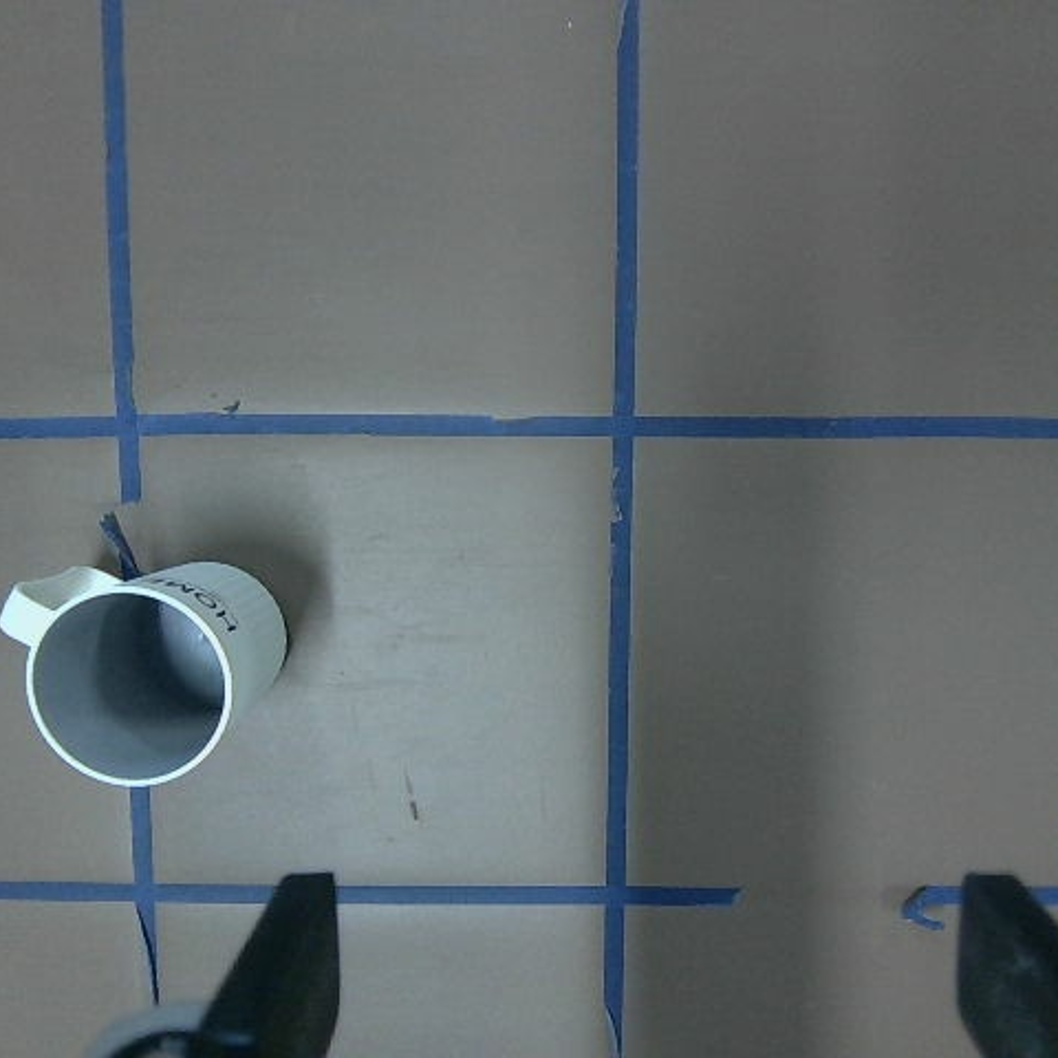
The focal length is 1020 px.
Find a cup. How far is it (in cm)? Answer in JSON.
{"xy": [146, 666], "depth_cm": 50.1}
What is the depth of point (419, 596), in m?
0.505
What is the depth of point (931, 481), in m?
0.498
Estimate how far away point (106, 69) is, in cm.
47.7
